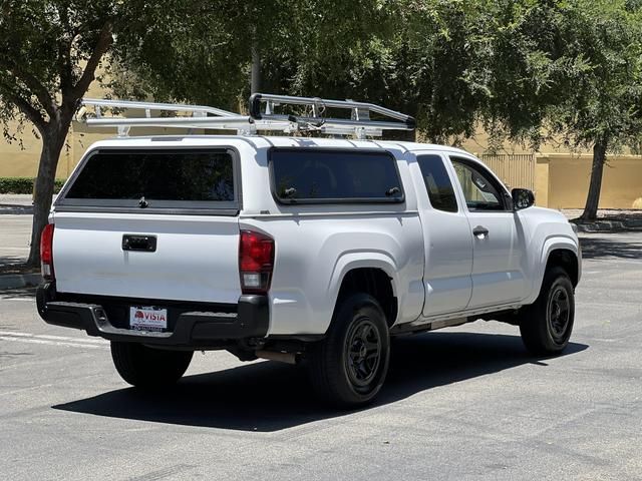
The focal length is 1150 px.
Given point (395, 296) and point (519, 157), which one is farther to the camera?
point (519, 157)

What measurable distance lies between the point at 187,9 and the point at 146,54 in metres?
1.70

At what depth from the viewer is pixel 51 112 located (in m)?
19.1

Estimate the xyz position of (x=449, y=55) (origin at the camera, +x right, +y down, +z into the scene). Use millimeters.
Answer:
(2656, -3813, 23641)

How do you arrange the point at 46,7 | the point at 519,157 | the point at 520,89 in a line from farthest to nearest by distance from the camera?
the point at 519,157
the point at 520,89
the point at 46,7

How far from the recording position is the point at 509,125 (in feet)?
82.8

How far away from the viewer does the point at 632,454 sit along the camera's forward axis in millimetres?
7016

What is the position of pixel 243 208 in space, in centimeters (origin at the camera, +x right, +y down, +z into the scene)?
(-52, -21, 762)

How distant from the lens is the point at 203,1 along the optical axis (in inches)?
688

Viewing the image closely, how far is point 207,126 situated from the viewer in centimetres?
840

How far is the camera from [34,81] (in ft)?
59.7

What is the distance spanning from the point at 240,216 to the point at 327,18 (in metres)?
10.9

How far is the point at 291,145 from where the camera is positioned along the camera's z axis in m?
8.17

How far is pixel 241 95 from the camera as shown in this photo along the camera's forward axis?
25.7 meters

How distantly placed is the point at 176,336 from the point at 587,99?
1835cm

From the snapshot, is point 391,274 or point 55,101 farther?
point 55,101

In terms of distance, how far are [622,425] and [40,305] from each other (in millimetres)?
4264

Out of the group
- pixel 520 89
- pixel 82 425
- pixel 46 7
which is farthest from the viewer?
pixel 520 89

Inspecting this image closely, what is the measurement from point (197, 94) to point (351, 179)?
12.0m

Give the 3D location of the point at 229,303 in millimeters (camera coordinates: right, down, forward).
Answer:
(-611, 417, 7641)

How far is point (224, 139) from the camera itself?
793 cm

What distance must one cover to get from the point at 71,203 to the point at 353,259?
6.96 feet

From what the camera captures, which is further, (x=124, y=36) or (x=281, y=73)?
(x=281, y=73)
